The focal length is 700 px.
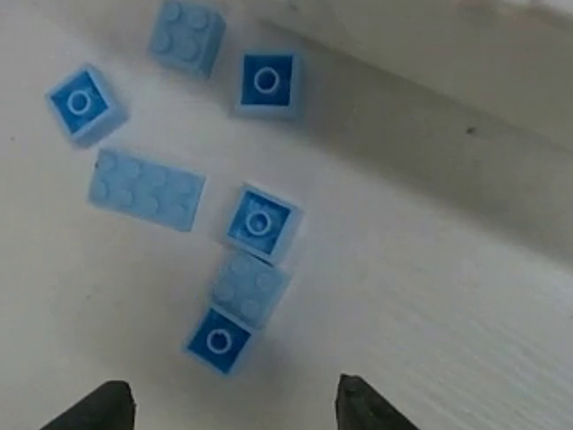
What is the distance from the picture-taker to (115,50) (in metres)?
0.203

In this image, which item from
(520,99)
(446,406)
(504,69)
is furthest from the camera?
(446,406)

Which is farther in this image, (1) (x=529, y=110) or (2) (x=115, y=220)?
(2) (x=115, y=220)

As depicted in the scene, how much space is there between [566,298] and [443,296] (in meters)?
0.030

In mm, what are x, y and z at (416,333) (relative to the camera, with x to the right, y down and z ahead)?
(34, 31, 183)

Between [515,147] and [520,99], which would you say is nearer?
[520,99]

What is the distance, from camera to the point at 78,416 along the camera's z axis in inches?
4.50

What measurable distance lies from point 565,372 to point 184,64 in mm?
127

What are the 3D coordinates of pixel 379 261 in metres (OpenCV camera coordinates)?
(0.024, 0.012, 0.186)

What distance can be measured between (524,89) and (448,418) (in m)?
0.086

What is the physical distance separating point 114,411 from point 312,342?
0.075 meters

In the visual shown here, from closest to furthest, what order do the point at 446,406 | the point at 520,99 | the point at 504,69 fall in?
the point at 504,69 → the point at 520,99 → the point at 446,406

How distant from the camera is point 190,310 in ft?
0.636

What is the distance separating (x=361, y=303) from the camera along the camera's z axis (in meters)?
0.186

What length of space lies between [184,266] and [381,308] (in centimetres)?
5.5

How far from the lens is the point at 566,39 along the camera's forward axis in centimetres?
10.1

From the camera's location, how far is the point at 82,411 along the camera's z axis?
4.60 inches

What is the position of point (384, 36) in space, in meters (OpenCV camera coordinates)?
(0.021, -0.037, 0.154)

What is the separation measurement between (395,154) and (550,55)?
76 millimetres

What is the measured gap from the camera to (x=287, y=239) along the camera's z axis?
185 millimetres

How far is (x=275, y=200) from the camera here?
0.181 metres

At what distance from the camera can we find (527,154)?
18.2 centimetres
